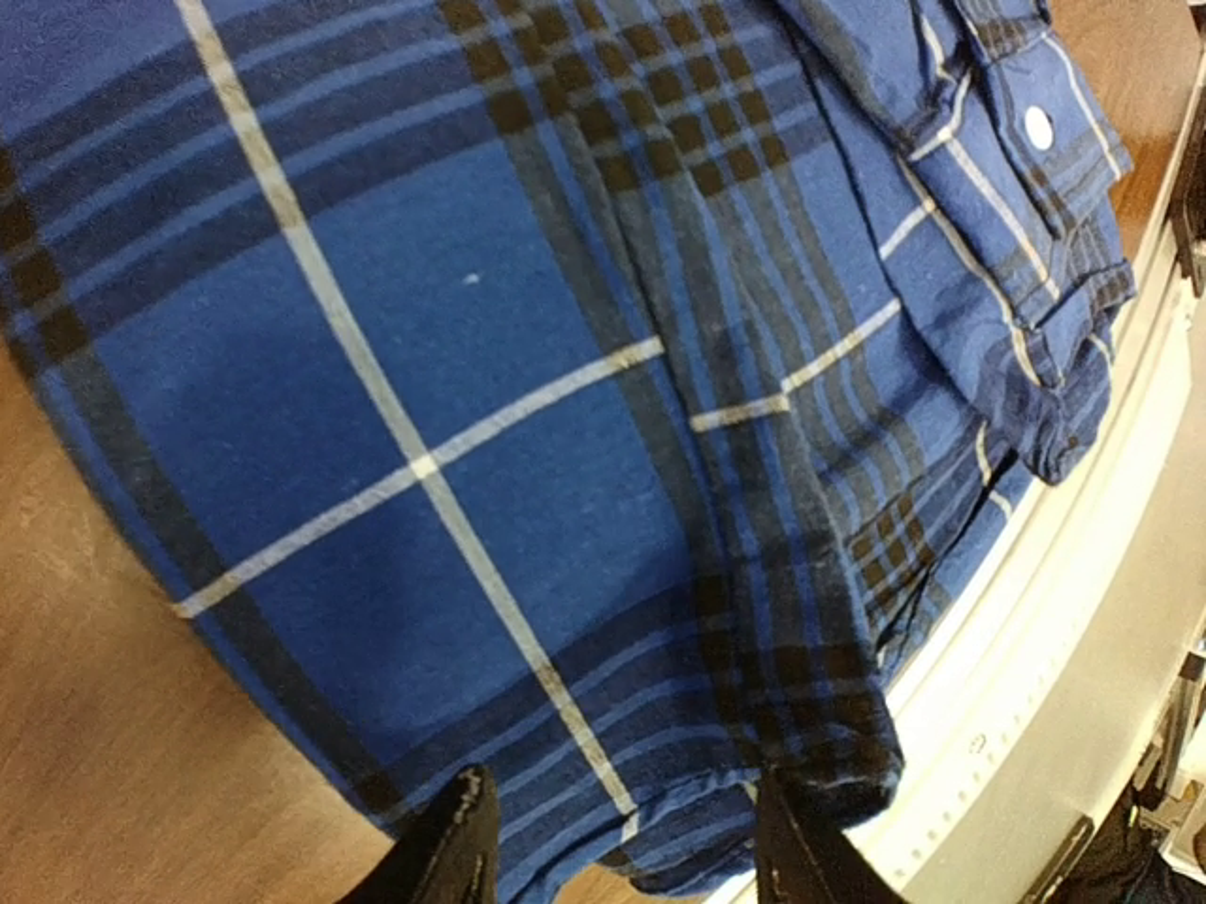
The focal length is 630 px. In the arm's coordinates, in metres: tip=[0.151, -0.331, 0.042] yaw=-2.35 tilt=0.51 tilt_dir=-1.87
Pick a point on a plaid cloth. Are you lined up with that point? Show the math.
Plaid cloth: pixel (558, 377)
Going straight down, the gripper lands at: (562, 714)
Gap right in the picture ≈ 0.002 m
Gap up in the picture ≈ 0.065 m
Picture right, in the arm's axes = (cos(yaw), sin(yaw)) = (cos(-2.35), sin(-2.35)) = (-0.703, -0.711)
Picture up, in the arm's axes = (-sin(yaw), cos(yaw)) = (0.711, -0.703)
Move = gap right × picture right + gap up × picture up = 0.002 × (-0.703, -0.711) + 0.065 × (0.711, -0.703) = (0.045, -0.047) m
Target = tip + move = (0.151, -0.331) + (0.045, -0.047) = (0.196, -0.378) m
Distance to move = √(0.045² + (-0.047)²) = 0.065 m
Lined up (within 0.02 m)? 0.065 ≥ 0.02, so no
